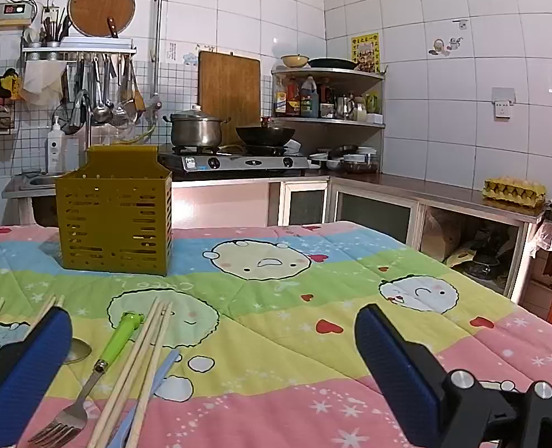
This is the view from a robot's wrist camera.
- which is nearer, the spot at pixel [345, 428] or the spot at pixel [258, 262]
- The spot at pixel [345, 428]
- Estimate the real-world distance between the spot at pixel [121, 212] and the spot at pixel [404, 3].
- 7.4 feet
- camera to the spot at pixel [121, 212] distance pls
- 1.3 feet
